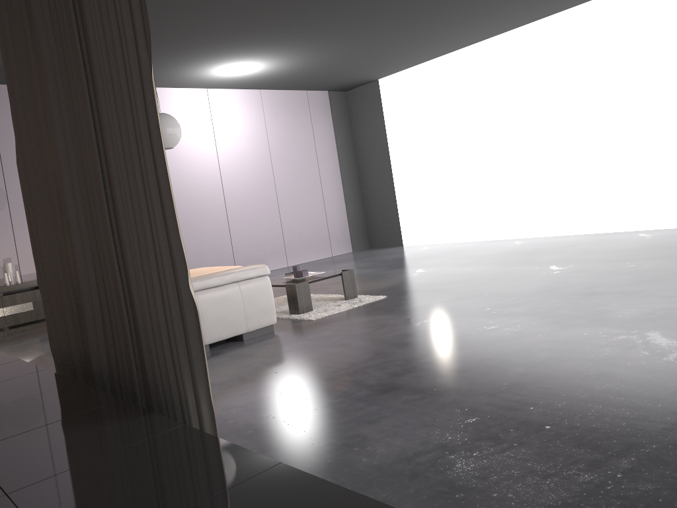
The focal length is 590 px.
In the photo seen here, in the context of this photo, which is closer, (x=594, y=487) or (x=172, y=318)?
(x=594, y=487)

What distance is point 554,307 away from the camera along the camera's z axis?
3946 mm

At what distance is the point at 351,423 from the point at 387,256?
675cm

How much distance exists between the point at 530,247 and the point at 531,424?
5638mm

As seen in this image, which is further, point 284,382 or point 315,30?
point 315,30

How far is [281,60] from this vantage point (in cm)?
812

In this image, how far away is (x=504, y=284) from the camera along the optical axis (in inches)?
202

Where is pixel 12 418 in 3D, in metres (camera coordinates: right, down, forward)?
(-1.21, 0.72, 2.18)

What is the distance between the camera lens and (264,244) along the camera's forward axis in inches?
377

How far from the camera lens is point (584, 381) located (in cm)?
249

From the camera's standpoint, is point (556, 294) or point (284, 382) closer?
point (284, 382)

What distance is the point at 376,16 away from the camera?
6.82 m

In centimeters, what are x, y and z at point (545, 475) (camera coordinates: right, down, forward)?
(62, 75, 176)

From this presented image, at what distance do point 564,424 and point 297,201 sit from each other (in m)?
8.21

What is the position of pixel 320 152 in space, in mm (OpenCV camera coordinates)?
(-326, -1302, 10509)

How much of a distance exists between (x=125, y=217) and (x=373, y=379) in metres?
1.45

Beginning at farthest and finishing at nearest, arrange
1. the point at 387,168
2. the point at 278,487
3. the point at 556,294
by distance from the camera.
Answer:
the point at 387,168, the point at 556,294, the point at 278,487

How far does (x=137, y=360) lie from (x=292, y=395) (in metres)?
0.79

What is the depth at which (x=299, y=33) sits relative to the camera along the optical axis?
7007 mm

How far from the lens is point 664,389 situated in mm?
2273

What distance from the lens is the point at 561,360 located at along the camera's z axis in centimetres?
282

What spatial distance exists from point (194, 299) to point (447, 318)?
2507 mm

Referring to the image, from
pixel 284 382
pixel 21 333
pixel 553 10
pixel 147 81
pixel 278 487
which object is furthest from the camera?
pixel 553 10
